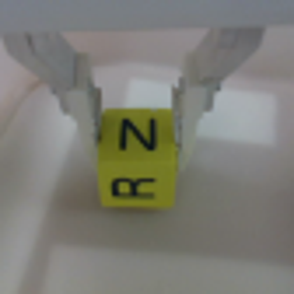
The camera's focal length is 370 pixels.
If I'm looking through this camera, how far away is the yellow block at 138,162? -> 17.0cm
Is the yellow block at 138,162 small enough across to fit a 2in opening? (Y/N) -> Y
